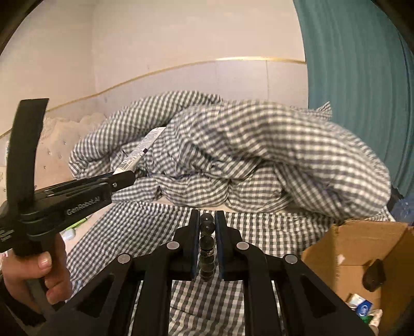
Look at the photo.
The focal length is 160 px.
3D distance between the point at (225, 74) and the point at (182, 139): 94cm
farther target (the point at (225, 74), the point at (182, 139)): The point at (225, 74)
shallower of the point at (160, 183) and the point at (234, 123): The point at (234, 123)
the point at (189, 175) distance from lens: 56cm
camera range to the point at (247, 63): 96cm
